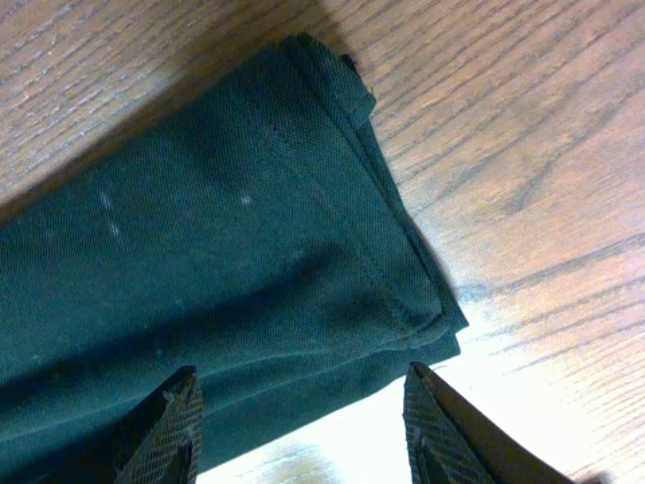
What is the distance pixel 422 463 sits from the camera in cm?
8.4

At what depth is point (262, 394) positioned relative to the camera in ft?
0.656

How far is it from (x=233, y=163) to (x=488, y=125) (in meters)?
0.093

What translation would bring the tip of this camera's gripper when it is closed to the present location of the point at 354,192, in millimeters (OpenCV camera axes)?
(16, -52, 64)

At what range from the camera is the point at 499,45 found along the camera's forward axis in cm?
14.9

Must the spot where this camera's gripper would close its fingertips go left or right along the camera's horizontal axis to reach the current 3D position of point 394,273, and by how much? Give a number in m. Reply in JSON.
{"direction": "right", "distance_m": 0.034}

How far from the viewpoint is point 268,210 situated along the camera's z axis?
156mm

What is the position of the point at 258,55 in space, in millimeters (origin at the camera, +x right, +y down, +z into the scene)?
(-20, -58, 134)

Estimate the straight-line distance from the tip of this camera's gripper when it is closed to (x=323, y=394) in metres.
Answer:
0.117

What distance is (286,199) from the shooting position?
0.155m

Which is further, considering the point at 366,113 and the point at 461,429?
the point at 366,113

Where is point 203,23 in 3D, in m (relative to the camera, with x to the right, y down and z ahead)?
(-0.037, -0.067, 0.131)

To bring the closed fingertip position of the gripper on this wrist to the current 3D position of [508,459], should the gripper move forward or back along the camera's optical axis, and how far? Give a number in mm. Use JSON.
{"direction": "back", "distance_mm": 36}

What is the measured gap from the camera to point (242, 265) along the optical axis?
16.7cm

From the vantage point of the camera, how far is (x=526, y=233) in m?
0.184

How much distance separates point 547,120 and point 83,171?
16.6 cm

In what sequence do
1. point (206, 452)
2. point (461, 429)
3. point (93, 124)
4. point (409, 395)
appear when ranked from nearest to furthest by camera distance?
point (461, 429) < point (409, 395) < point (93, 124) < point (206, 452)

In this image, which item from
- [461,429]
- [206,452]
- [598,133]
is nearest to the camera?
[461,429]

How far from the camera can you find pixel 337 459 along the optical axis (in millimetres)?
230

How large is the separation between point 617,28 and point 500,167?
0.058 m

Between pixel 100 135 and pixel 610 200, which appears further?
pixel 610 200

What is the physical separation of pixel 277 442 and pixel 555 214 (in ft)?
0.545

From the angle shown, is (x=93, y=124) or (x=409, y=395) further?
(x=93, y=124)

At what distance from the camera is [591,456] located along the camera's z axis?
26.2cm

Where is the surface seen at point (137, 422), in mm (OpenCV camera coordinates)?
(-29, 28, 67)

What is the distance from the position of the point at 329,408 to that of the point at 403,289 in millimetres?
73

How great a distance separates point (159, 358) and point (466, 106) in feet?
0.502
